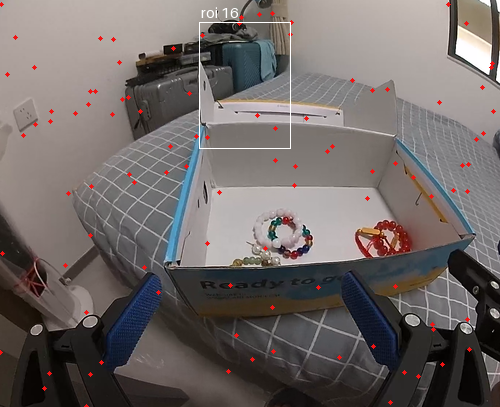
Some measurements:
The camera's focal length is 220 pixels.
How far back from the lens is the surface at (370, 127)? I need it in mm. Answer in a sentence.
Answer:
I'd estimate 417 mm.
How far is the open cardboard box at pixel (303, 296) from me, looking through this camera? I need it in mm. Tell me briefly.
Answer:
Roughly 191 mm from the viewpoint.
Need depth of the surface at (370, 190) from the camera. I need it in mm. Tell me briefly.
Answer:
Depth: 395 mm.
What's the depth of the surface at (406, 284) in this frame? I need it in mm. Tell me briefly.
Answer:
Estimated at 216 mm.
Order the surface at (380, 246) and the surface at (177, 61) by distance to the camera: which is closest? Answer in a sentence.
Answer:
The surface at (380, 246) is in front.
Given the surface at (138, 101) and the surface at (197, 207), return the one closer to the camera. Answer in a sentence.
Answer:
The surface at (197, 207) is in front.
